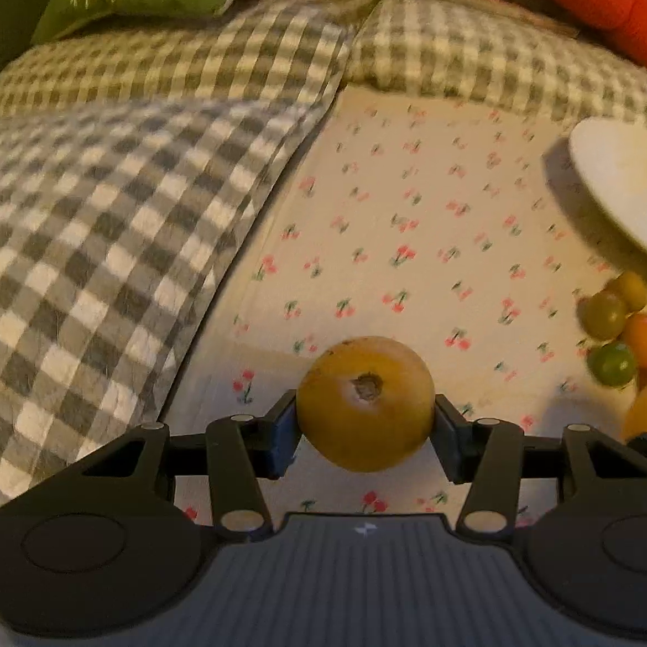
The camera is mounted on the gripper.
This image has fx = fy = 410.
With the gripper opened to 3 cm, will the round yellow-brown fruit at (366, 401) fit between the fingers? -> No.
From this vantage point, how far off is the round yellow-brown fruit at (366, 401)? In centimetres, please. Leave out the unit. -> 12.7
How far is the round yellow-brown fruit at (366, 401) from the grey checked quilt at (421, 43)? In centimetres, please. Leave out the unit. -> 36.6
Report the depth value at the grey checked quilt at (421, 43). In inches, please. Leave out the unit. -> 13.6
